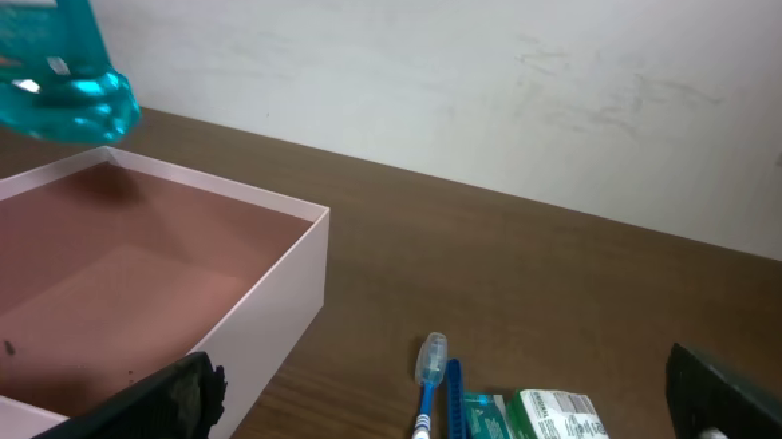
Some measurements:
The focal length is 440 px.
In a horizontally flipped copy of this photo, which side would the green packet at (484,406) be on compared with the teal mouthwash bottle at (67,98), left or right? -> left
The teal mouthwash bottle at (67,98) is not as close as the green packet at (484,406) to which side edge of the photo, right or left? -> right
